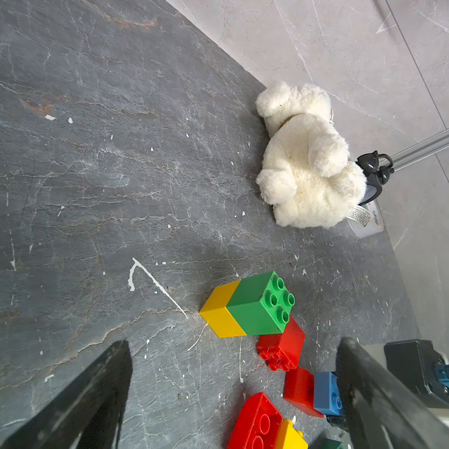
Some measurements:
Distance from the claw tips to the green brick @ (260, 304) is estimated at 3.7 inches.
Compared with the jaws, the white plush toy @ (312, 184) is off to the right.
Moving straight along its axis, the tool tip reaches the level of the white plush toy after 10.6 inches.
